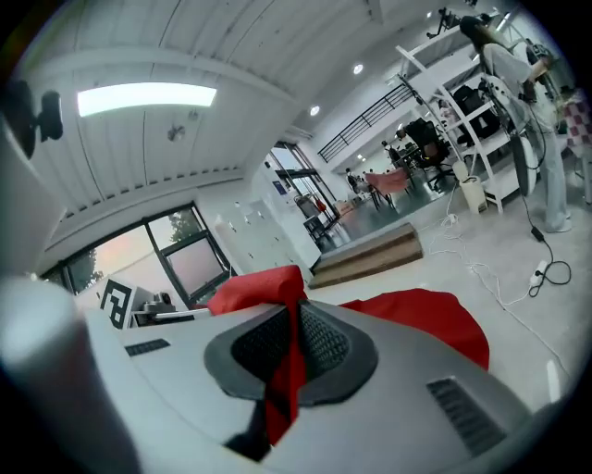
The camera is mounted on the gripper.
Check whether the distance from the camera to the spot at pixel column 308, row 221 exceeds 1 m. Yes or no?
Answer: yes
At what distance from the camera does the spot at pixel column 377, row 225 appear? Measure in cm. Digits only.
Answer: 219.9
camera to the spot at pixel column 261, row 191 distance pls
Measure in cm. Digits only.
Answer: 316.9
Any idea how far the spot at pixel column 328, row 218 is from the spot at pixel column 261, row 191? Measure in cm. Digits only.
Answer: 288.5
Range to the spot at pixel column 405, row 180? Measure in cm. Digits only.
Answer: 201.7
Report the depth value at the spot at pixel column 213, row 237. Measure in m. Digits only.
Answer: 2.267
